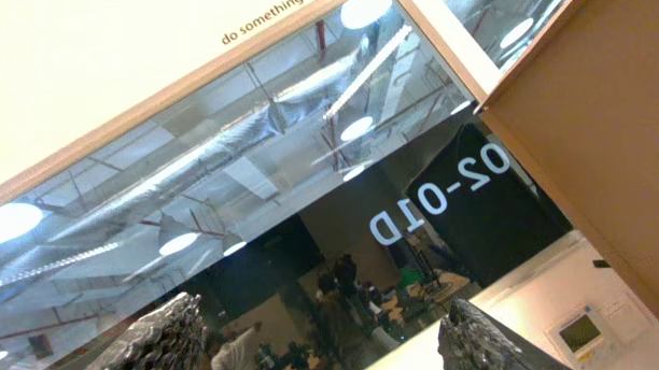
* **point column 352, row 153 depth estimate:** 1.127 meters.
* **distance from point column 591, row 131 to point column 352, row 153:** 0.632 meters.
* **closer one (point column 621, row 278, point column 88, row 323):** Point column 621, row 278.
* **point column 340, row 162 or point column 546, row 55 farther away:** Point column 340, row 162.
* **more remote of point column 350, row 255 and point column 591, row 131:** Point column 350, row 255.
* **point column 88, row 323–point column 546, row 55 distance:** 1.337 meters.
